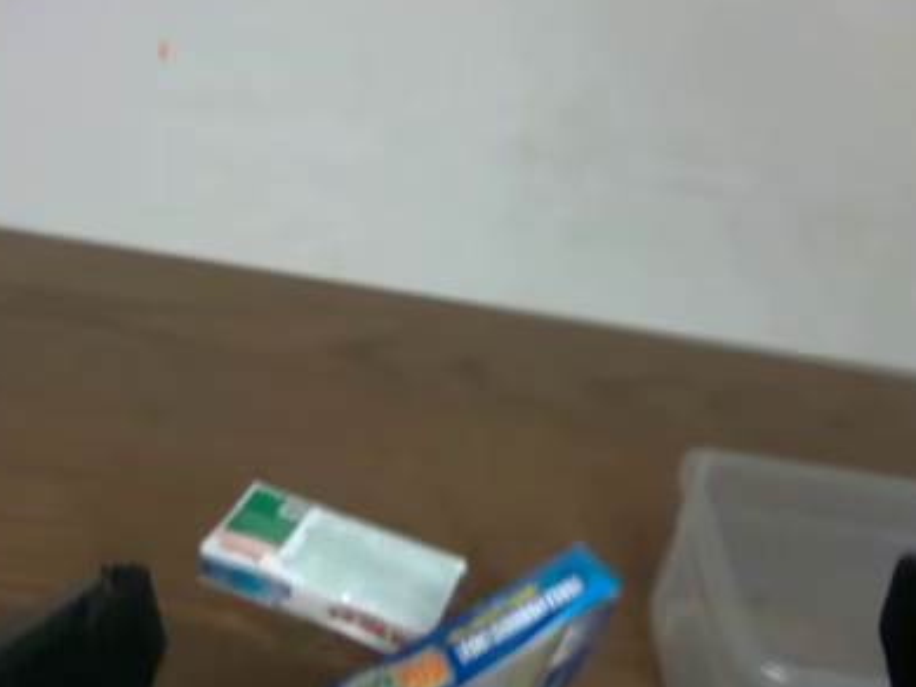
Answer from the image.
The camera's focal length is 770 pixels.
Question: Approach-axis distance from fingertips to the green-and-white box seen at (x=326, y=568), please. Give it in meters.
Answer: The approach-axis offset between the TCP and the green-and-white box seen at (x=326, y=568) is 0.207 meters.

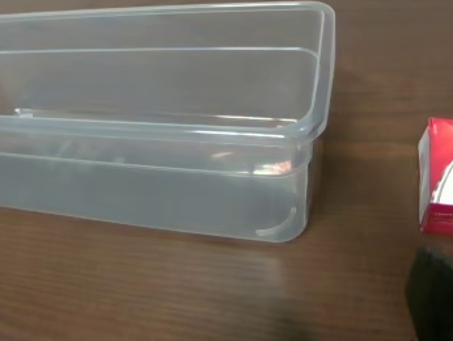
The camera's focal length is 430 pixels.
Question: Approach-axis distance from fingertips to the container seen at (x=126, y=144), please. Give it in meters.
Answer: The approach-axis offset between the TCP and the container seen at (x=126, y=144) is 0.117 meters.

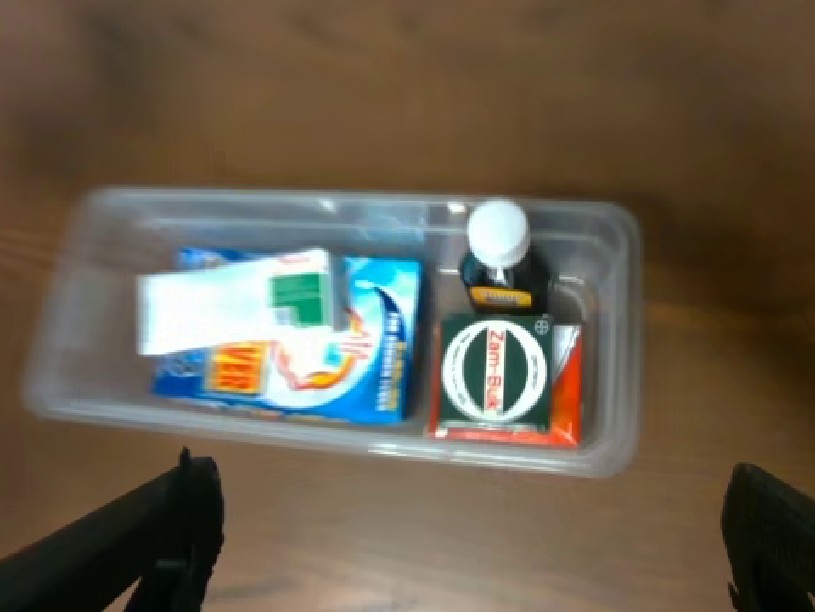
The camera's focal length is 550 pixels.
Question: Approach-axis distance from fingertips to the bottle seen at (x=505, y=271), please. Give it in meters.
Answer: The approach-axis offset between the TCP and the bottle seen at (x=505, y=271) is 0.206 meters.

